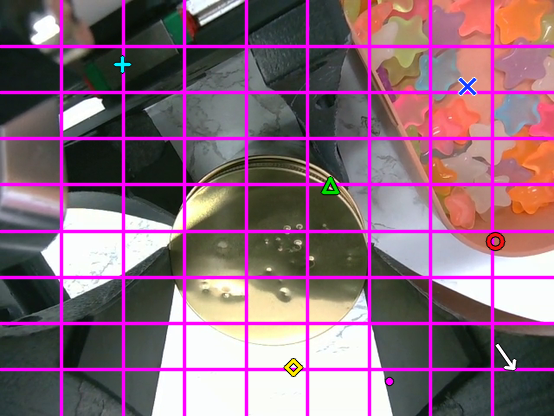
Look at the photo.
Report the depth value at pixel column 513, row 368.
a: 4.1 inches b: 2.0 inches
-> b
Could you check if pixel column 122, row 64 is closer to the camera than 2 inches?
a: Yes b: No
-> b
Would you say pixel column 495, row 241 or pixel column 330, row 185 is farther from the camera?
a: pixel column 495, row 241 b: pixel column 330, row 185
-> a
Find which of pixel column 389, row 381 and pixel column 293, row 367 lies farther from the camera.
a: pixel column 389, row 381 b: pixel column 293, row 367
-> b
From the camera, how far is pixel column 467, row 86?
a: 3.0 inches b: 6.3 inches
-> b
